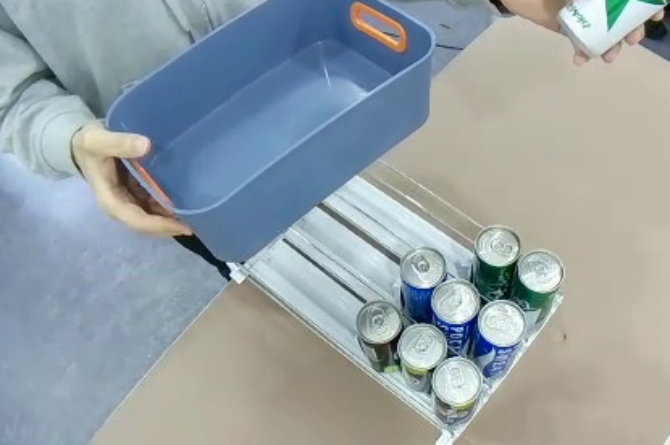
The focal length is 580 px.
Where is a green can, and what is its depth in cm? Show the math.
Pixel: (496, 247)
Edges: (473, 261), (515, 265)
Size in pixels = sqrt((515 - 473)^2 + (265 - 261)^2) = 42 px
True size: about 4.6 cm
Depth = focal length * true size / size in pixels = 580 * 4.6 / 42 = 63.5 cm
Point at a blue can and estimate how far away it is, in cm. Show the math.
Pixel: (499, 323)
Edges: (476, 335), (521, 344)
Size in pixels = sqrt((521 - 476)^2 + (344 - 335)^2) = 46 px
True size: about 4.7 cm
Depth = focal length * true size / size in pixels = 580 * 4.7 / 46 = 59.3 cm
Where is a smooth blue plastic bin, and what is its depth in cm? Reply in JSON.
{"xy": [296, 94], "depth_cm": 59.2}
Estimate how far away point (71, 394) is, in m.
1.64
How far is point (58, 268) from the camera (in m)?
1.82
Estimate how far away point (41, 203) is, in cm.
193.3
